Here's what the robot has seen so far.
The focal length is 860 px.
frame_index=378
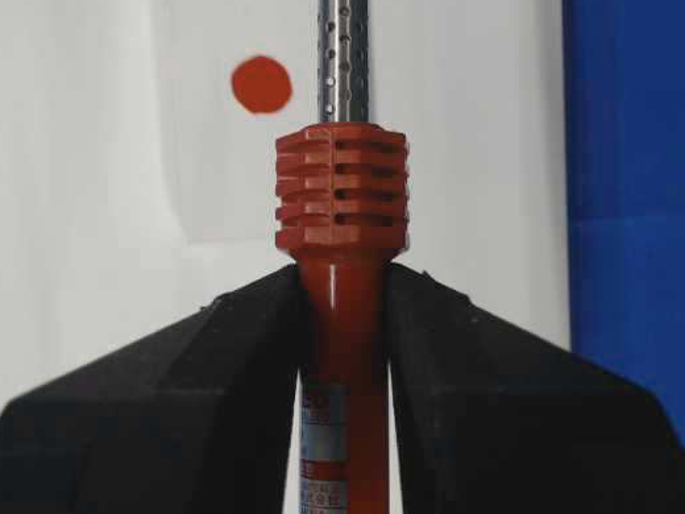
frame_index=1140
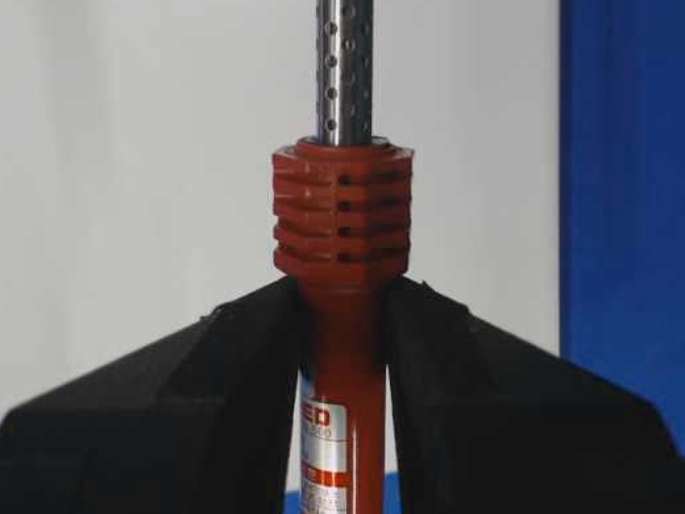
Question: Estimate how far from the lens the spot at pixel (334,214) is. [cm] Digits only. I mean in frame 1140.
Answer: 14.4

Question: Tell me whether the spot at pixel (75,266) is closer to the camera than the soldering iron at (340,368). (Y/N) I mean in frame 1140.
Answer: N

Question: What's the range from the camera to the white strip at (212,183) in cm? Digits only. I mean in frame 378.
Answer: 29.2

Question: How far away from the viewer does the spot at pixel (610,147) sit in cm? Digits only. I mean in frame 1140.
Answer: 33.8

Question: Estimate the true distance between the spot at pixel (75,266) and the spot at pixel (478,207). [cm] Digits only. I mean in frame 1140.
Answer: 15.3

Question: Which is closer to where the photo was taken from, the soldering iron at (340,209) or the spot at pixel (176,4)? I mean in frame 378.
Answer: soldering iron at (340,209)

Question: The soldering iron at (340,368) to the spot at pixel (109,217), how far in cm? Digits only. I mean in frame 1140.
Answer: 18.0

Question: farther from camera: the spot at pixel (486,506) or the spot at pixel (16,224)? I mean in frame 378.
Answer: spot at pixel (16,224)

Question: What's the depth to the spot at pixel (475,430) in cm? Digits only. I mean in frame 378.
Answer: 7.8

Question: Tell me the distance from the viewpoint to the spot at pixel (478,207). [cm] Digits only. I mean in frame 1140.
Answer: 33.3

